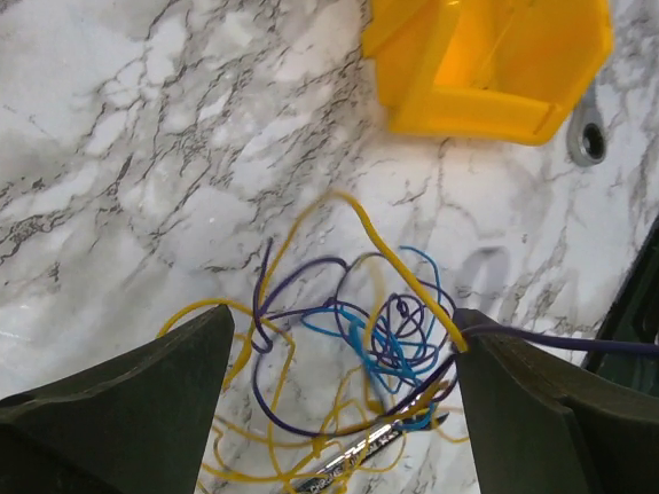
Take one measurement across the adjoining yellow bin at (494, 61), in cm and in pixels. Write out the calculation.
Actual size ≈ 12.8 cm
Edges: (376, 64), (601, 64)
Size in the image = 601 - 376 = 225 px
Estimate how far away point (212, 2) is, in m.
0.219
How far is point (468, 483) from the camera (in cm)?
28.0
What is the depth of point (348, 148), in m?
0.252
